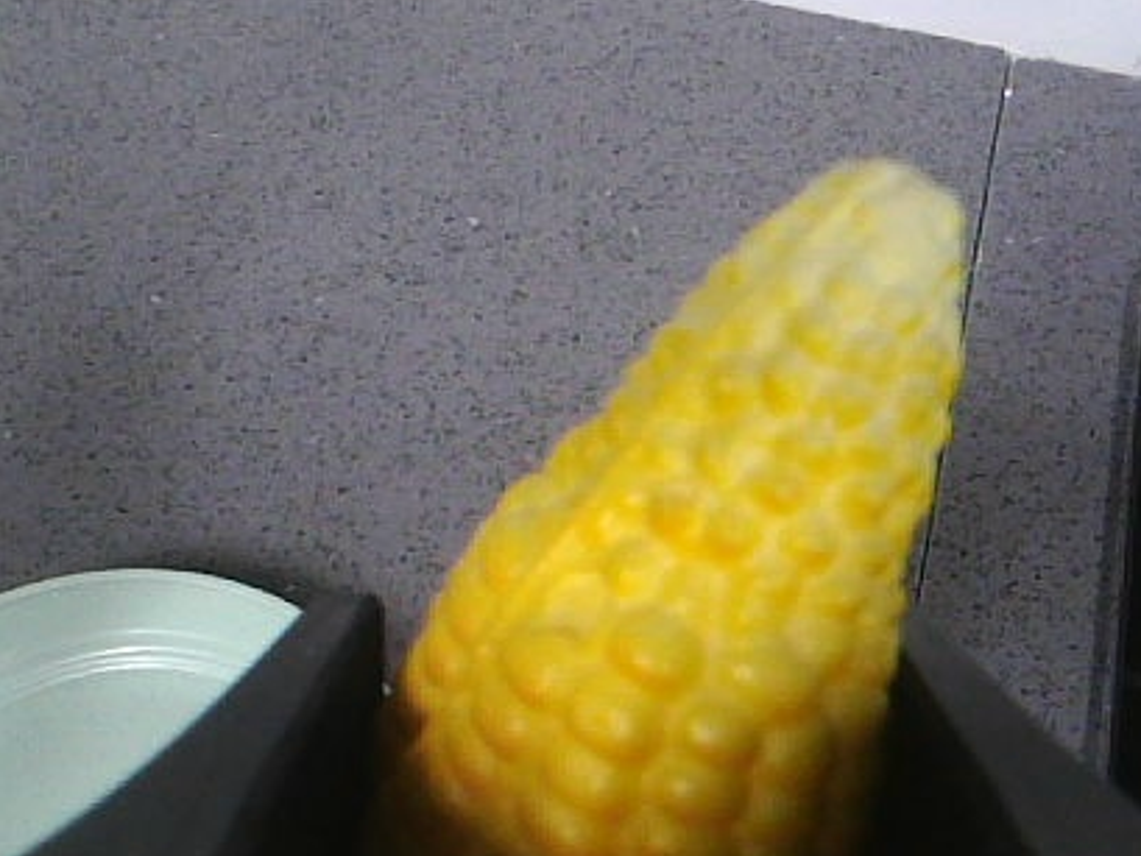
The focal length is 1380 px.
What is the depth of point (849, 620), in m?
0.099
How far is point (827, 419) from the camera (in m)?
0.101
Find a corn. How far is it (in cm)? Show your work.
Position in the image: (640, 701)
Edges: (450, 580), (890, 672)
Apparent size = √((890 - 450)² + (672 - 580)²) = 450 px
True size ≈ 3.4 cm
Depth = focal length · true size / apparent size = 1380 · 3.4 / 450 = 10.4 cm
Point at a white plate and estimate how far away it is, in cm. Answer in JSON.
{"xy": [9, 715], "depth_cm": 40.1}
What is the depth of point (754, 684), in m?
0.095
